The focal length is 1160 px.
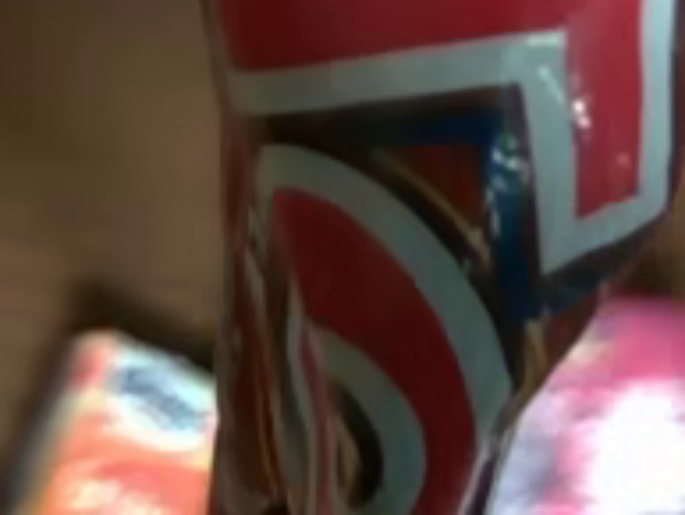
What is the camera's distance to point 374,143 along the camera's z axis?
0.214ft

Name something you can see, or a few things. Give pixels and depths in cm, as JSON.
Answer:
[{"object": "red snack packet", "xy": [509, 55], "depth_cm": 6.4}, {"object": "orange packet", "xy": [111, 488], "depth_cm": 31.1}]

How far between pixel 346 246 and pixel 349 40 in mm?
12

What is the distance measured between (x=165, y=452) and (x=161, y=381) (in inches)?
0.76

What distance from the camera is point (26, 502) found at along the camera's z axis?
0.31 meters

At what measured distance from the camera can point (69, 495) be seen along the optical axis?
1.005 ft

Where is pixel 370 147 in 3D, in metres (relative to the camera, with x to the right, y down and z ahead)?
(0.002, -0.006, 0.065)

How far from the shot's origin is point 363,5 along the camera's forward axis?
6.4 centimetres

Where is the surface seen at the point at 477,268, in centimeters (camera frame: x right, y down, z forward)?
(0.8, 0.1, 6.7)

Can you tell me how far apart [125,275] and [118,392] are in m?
0.05

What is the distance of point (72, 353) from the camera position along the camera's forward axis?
0.34m

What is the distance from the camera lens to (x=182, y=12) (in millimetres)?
365

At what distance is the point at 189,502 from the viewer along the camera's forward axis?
321mm

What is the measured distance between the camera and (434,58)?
0.06 m
